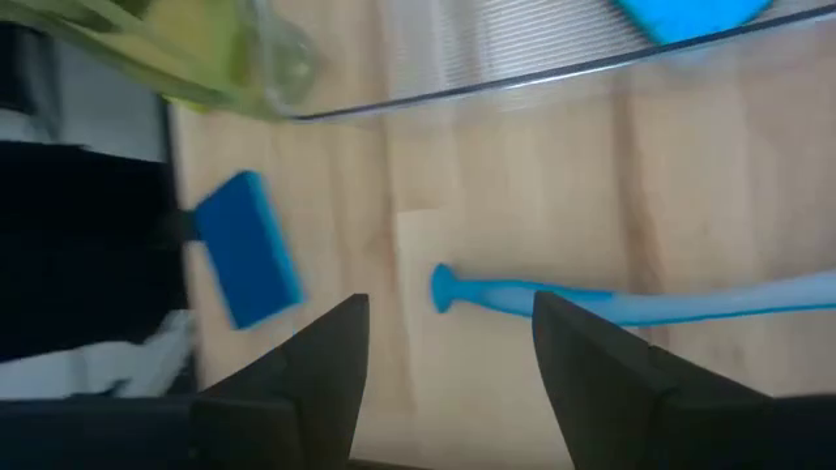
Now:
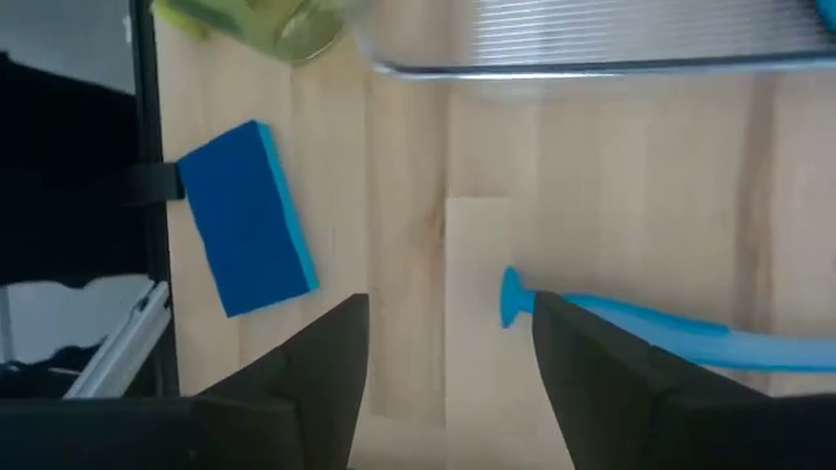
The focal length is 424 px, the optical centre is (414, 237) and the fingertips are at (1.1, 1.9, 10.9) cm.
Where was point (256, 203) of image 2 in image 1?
[252, 235]
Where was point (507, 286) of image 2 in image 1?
[442, 278]
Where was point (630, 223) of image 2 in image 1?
[535, 215]
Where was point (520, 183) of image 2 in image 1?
[447, 193]
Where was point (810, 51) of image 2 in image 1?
[641, 50]
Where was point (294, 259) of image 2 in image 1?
[280, 278]
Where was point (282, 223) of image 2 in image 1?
[270, 250]
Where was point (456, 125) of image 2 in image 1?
[394, 154]
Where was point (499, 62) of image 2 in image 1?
[409, 96]
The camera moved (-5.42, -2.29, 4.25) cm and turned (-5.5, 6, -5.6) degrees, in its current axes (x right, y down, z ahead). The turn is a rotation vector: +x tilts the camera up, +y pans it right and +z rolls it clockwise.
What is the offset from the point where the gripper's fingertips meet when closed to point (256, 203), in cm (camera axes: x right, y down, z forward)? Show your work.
Same point in image 1: (252, 235)
Lens distortion: small
Without the rotation = (252, 235) rotated by (5.5, -6, 5.6) degrees = (201, 174)
Parallax in x = 201 − 256 = -55 px
Pixels from centre = 201 − 414 = -213 px
Depth = (focal length × move right − pixels from centre × move ahead) / parallax = (424 × (-5.42) − (-213) × 4.25) / (-55) = (-2298.08 − (-905.25)) / (-55) = -1392.83 / (-55) = 25.3 cm
Right of the camera = (x − centre x) × depth / focal length = (256 − 414) × 25.3 / 424 = -9.4 cm
Down from the camera = (y − centre y) × depth / focal length = (203 − 237) × 25.3 / 424 = -2.0 cm
From the fingertips = (right, down, depth) − fingertips = (-9.4, -2.0, 25.3) − (1.1, 1.9, 10.9) = (-10.5, -3.9, 14.4) cm
Between the fingers? no
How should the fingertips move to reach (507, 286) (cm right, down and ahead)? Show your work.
Same point in image 1: (442, 278)
Lens distortion: small
Without the rotation = (442, 278) rotated by (5.5, -6, 5.6) degrees = (395, 238)
Parallax in x = 395 − 507 = -112 px
Pixels from centre = 395 − 414 = -19 px
Depth = (focal length × move right − pixels from centre × move ahead) / parallax = (424 × (-5.42) − (-19) × 4.25) / (-112) = (-2298.08 − (-80.75)) / (-112) = -2217.33 / (-112) = 19.8 cm
Right of the camera = (x − centre x) × depth / focal length = (507 − 414) × 19.8 / 424 = 4.3 cm
Down from the camera = (y − centre y) × depth / focal length = (286 − 237) × 19.8 / 424 = 2.3 cm
From the fingertips = (right, down, depth) − fingertips = (4.3, 2.3, 19.8) − (1.1, 1.9, 10.9) = (3.2, 0.4, 8.9) cm
Between the fingers? no
